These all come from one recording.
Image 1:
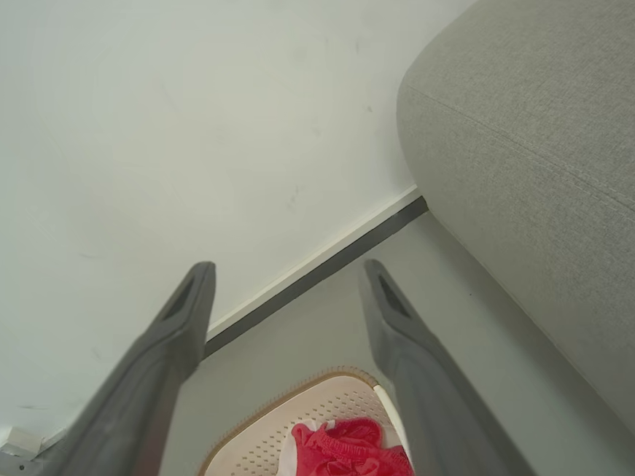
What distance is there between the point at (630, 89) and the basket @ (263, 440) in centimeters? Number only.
51.6
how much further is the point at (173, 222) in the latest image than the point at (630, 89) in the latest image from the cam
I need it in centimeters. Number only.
39.7
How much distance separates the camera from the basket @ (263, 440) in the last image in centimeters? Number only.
47.7
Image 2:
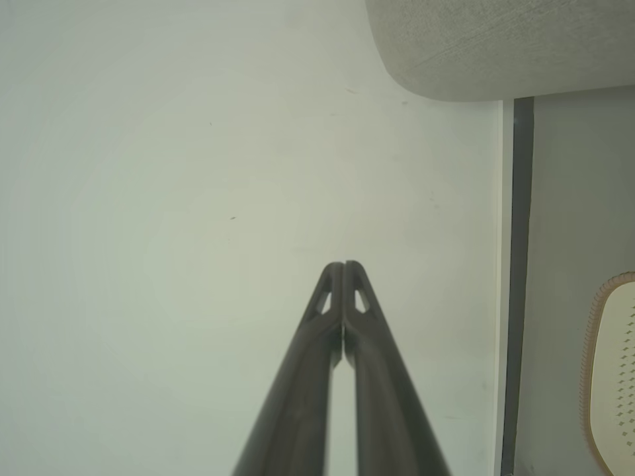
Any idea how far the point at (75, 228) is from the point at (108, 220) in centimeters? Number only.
5.3
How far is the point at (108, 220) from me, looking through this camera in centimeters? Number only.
57.1
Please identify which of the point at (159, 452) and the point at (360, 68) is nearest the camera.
point at (360, 68)
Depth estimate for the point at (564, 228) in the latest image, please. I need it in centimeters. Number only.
52.0
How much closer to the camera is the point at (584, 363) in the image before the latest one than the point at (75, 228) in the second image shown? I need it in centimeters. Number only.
27.1
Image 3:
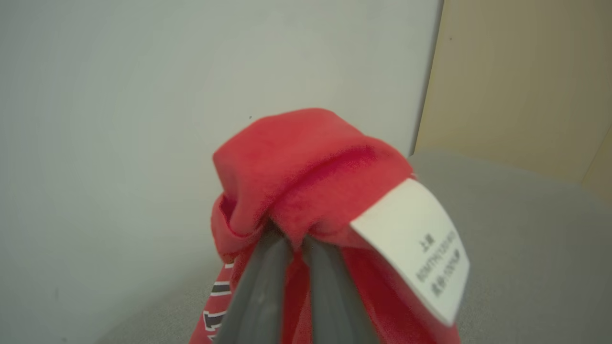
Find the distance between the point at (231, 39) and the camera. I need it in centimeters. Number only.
40.7
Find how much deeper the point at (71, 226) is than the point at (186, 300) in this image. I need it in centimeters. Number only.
5.0
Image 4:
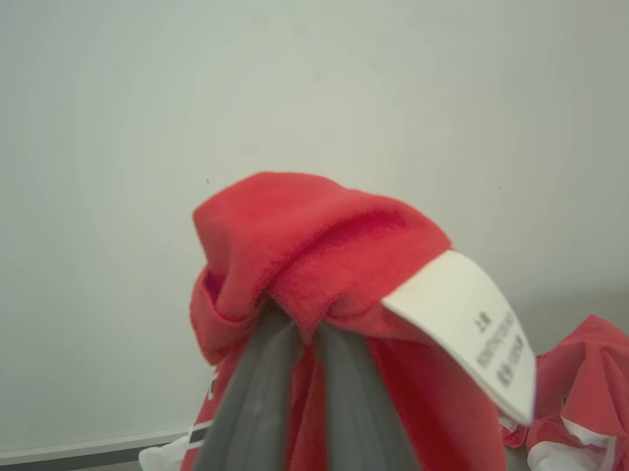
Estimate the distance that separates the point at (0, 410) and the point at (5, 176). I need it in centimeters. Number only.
45.8
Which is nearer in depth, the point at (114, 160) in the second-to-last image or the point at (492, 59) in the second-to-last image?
point at (114, 160) in the second-to-last image
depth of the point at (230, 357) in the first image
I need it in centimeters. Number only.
77.1
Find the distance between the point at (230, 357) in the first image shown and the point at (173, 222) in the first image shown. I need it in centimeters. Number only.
33.6
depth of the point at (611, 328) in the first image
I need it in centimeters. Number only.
22.1
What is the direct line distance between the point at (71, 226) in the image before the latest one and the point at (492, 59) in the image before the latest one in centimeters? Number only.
108.4
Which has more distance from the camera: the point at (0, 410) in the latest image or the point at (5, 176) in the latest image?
point at (0, 410) in the latest image
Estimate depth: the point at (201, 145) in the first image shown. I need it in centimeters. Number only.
55.2
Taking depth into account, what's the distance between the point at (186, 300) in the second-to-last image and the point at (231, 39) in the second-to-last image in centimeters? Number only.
41.1
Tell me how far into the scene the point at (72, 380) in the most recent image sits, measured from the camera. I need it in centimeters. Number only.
63.3
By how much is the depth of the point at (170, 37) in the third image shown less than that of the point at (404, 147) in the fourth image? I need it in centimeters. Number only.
22.0
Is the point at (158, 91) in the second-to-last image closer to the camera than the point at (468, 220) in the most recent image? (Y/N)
Y.
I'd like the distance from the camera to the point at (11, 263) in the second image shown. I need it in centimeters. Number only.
57.8
